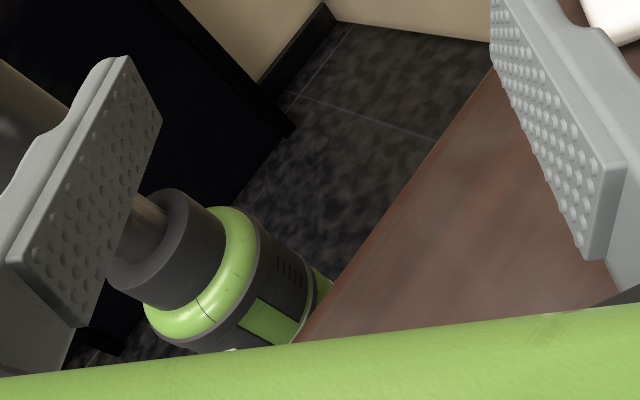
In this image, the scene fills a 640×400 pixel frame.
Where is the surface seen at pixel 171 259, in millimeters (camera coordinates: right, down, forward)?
(-134, 54, 475)

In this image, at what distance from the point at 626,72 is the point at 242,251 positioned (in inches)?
18.08

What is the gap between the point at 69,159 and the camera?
0.108 m

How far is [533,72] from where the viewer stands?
0.100 meters

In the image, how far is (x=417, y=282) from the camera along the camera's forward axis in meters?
0.212

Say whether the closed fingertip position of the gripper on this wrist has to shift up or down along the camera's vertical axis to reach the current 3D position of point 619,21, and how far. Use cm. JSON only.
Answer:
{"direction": "up", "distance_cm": 3.0}

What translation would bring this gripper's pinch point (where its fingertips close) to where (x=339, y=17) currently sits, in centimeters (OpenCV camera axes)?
(6.7, -56.3, 159.5)

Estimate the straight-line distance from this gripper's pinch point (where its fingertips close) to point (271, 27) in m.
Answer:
1.591

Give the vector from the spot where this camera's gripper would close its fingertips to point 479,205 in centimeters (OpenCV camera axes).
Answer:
(6.8, 4.2, 7.4)

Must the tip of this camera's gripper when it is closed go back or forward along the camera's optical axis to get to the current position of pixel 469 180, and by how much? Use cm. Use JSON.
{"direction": "forward", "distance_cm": 8.3}

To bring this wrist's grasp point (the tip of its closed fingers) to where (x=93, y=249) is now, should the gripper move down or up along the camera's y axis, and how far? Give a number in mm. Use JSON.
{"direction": "down", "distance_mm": 50}

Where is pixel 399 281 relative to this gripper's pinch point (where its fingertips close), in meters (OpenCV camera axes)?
(0.035, 0.073, 0.076)

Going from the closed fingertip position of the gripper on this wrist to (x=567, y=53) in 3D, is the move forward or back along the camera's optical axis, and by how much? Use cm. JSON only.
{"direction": "back", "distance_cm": 4.6}

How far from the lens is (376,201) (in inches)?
49.73

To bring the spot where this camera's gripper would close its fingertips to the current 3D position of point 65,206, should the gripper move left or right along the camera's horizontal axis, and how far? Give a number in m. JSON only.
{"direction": "left", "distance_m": 0.047}

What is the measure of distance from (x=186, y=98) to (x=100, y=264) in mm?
1316

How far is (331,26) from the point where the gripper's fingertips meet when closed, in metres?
1.703

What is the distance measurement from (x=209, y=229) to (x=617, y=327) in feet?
1.596

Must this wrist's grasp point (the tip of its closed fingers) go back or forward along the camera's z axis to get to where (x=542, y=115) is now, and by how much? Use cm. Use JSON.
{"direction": "back", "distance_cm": 4.3}

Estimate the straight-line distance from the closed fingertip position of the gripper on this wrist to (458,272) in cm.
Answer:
10.9
